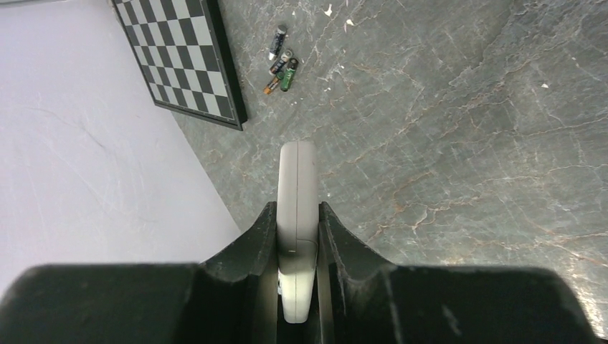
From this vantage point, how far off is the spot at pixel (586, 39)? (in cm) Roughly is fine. 18
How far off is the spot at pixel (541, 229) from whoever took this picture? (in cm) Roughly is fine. 25
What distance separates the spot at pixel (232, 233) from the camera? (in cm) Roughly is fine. 81
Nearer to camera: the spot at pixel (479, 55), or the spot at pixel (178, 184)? spot at pixel (479, 55)
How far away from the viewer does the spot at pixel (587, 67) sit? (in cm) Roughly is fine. 19
